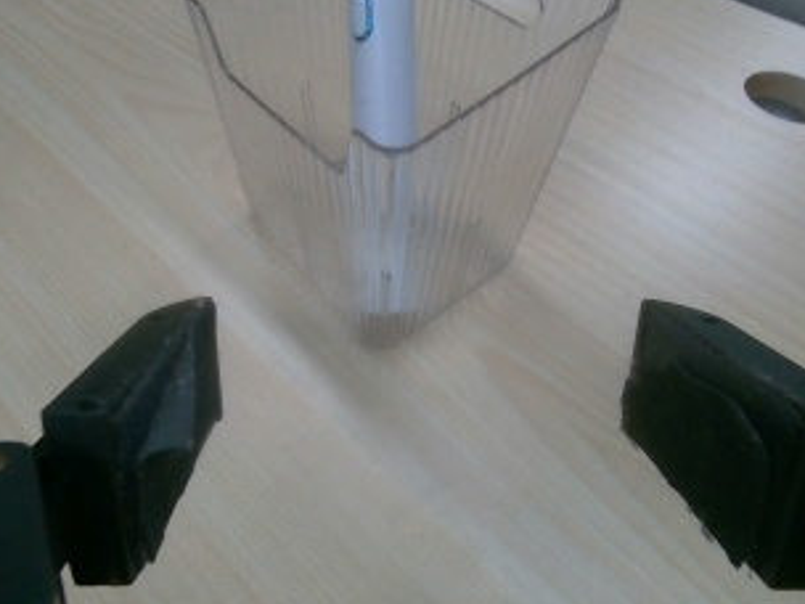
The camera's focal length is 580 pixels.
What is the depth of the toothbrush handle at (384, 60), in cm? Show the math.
Physical span ≈ 2.2 cm
Edge pixels: (353, 60), (414, 60)
Span in pixels = 414 - 353 = 61 px
Distance from the camera = focal length · physical span / span in pixels = 580 · 2.2 / 61 = 20.9 cm
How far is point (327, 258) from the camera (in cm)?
21.5
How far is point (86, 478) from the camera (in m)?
0.065
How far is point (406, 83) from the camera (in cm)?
20.5
